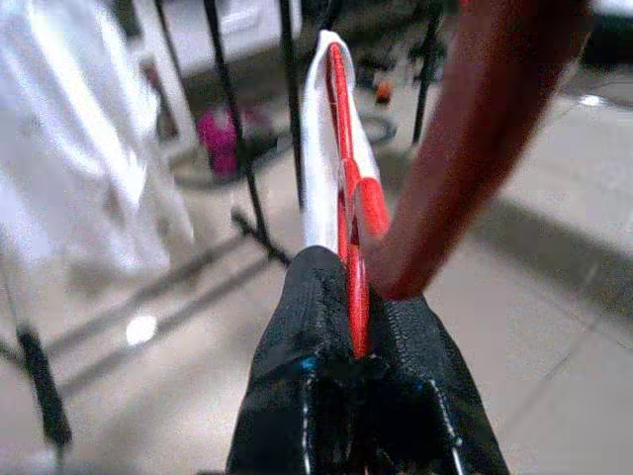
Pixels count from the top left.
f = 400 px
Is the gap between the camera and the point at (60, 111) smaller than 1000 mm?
Yes.

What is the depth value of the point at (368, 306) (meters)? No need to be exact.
Approx. 0.09 m.

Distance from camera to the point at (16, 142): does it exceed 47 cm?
Yes.

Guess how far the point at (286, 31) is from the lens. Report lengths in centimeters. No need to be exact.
Approx. 96 cm.

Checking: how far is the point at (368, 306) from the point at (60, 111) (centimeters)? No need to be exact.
Approx. 71 cm.

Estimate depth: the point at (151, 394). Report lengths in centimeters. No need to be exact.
Approx. 90 cm.

